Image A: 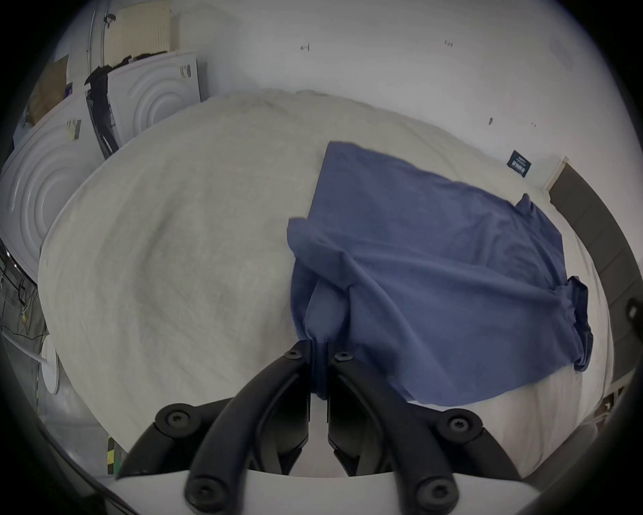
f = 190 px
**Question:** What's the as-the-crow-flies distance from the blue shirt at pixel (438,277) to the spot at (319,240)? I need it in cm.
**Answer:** 12.1 cm

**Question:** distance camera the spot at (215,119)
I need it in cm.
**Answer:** 37.6 cm

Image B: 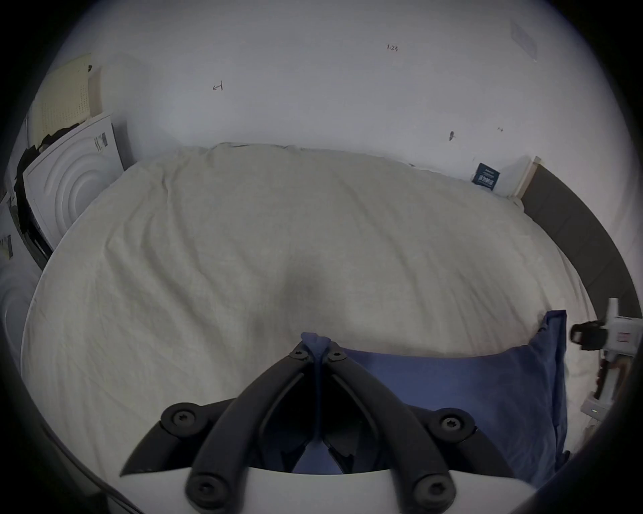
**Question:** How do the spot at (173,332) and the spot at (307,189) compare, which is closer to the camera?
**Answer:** the spot at (173,332)

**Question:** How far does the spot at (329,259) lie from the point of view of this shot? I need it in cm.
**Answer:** 25.8 cm

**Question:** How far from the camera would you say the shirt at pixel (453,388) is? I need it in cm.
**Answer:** 14.8 cm

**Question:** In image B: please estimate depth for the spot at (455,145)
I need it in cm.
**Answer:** 60.9 cm

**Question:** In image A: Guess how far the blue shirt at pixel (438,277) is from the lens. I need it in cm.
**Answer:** 16.7 cm

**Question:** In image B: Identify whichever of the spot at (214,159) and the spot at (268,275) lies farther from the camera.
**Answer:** the spot at (214,159)

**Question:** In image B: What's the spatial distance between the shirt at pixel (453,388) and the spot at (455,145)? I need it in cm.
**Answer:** 90.8 cm

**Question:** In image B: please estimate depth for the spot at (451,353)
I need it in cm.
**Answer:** 17.9 cm

